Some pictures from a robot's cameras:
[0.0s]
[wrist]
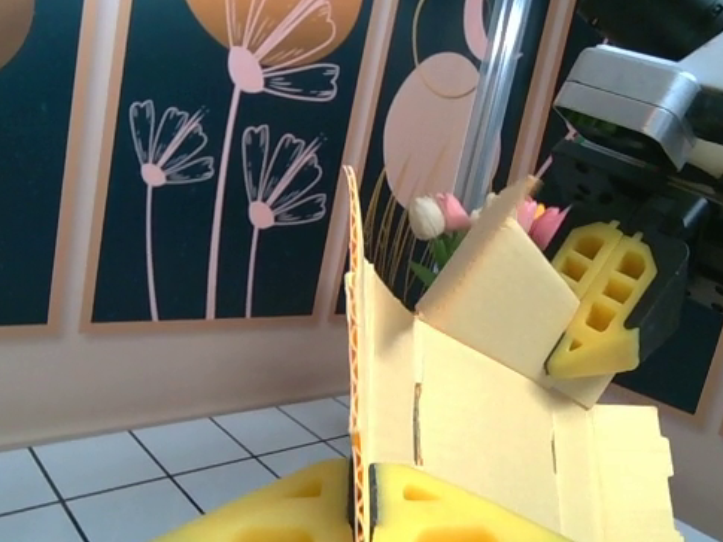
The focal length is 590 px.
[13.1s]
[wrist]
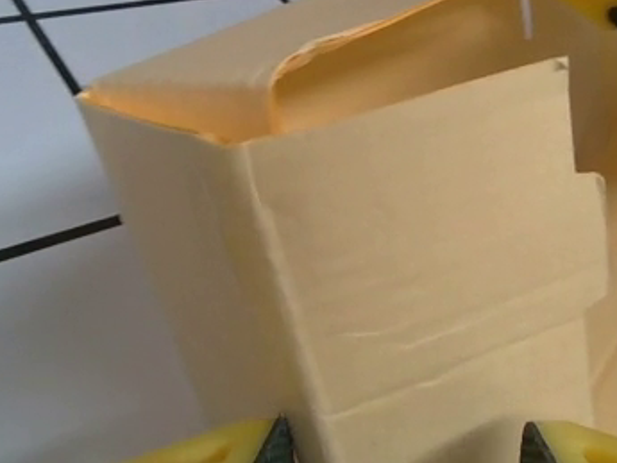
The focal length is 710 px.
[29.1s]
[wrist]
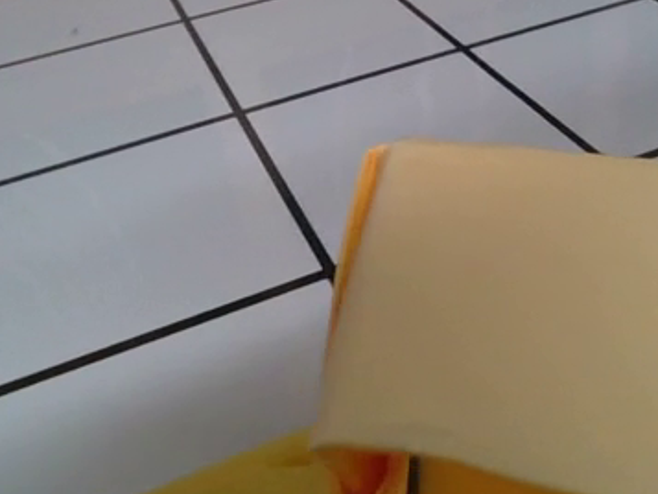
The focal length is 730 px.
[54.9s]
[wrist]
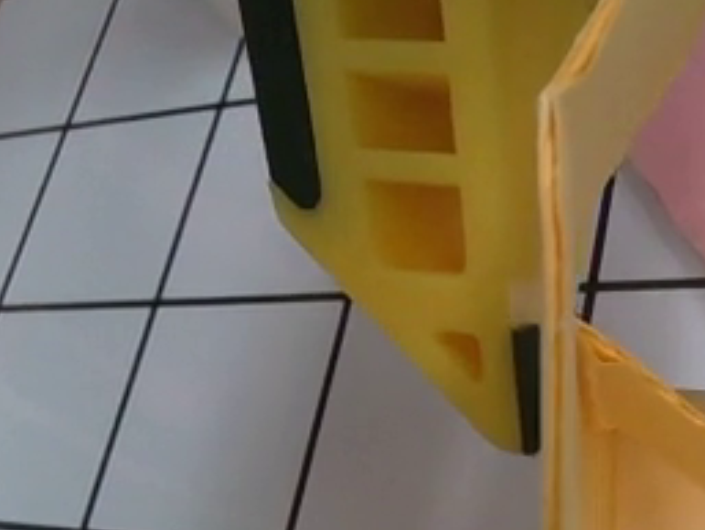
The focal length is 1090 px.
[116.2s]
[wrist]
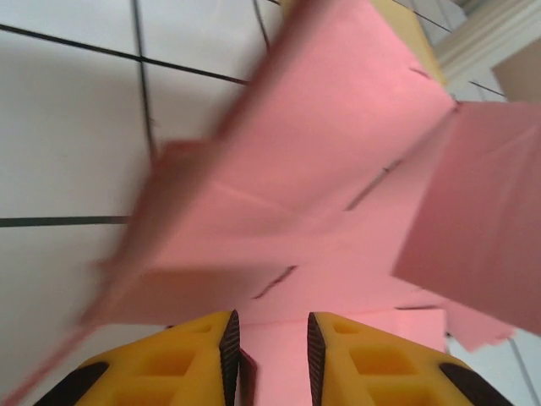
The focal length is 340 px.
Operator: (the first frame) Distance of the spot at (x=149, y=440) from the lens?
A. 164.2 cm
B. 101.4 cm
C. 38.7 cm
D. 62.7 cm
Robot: D
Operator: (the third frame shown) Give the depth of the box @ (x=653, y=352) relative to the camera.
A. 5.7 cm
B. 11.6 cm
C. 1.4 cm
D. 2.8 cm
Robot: A
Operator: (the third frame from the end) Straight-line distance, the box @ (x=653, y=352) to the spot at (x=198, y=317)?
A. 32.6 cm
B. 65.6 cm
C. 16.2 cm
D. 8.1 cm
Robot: C
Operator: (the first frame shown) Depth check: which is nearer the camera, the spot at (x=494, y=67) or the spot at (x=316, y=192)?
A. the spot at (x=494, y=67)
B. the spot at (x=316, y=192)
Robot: B
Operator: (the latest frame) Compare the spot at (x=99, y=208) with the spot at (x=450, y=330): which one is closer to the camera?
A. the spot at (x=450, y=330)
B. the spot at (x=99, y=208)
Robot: B
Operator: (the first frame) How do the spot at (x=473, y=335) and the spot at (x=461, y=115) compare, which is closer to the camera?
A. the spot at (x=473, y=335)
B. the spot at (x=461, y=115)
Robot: A
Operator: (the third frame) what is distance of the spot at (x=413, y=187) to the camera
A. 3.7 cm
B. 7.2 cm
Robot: B
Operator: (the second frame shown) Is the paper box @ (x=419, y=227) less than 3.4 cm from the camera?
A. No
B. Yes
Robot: A
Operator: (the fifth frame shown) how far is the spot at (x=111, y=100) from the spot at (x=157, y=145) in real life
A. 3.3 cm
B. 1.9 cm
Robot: A
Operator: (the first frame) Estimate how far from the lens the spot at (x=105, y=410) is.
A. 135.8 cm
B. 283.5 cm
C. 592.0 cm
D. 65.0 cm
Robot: D
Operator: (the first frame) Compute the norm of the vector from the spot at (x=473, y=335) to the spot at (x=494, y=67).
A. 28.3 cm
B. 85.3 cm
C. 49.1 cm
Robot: B
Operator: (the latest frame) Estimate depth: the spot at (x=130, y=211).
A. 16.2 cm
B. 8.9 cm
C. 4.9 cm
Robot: A
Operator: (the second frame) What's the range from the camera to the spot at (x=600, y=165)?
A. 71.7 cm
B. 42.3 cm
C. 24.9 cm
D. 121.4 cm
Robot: C
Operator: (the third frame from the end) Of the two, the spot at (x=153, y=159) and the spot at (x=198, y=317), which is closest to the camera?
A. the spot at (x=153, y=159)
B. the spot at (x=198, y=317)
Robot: B
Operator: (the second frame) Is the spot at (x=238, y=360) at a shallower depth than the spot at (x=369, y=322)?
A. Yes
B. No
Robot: B
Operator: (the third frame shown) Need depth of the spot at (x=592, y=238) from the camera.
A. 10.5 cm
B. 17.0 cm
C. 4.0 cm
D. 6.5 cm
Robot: D
